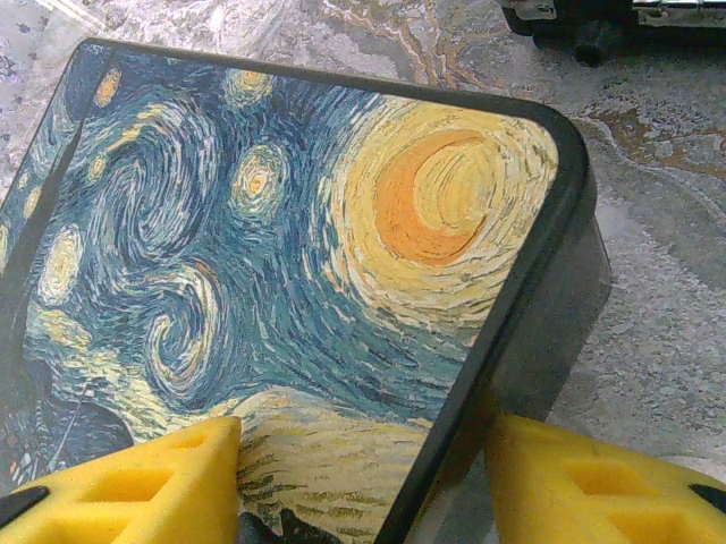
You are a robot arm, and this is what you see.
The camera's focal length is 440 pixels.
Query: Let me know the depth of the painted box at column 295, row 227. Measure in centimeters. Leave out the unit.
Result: 10.1
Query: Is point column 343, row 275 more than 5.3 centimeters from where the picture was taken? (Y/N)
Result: Y
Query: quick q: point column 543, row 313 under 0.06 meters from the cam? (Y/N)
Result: N
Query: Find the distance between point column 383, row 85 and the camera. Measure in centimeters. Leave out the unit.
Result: 9.7
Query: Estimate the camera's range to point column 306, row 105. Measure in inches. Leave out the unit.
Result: 4.2
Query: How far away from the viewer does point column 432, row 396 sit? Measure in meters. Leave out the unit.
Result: 0.078
